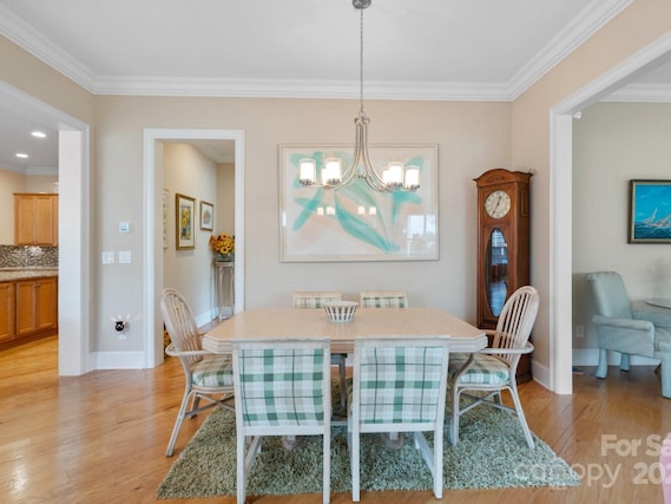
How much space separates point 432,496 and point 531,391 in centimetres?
174

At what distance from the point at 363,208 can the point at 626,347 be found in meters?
2.62

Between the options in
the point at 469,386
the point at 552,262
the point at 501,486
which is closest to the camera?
the point at 501,486

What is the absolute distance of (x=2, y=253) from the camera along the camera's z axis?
5968mm

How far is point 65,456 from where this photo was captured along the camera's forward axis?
216 centimetres

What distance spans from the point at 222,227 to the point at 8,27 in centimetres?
413

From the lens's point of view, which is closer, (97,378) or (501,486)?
(501,486)

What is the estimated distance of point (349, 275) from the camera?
3.61m

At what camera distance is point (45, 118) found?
3128 mm

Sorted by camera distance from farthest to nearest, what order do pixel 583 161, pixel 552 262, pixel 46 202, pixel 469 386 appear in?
1. pixel 46 202
2. pixel 583 161
3. pixel 552 262
4. pixel 469 386

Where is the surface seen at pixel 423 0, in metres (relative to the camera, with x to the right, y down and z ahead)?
(0.58, -1.65, 2.33)

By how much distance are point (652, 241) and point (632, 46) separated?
222 cm

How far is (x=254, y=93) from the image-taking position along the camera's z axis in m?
3.54

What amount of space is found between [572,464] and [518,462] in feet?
1.01

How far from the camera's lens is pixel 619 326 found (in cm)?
300

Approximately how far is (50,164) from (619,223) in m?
8.10

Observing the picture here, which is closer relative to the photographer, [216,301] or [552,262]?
[552,262]

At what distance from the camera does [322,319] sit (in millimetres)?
2369

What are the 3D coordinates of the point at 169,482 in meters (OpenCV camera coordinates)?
(-0.86, 1.19, 1.87)

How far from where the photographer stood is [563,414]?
8.39 feet

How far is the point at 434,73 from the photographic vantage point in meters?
3.32

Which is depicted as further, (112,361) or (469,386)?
(112,361)

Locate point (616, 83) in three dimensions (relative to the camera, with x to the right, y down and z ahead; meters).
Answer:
(1.90, -1.14, 2.35)
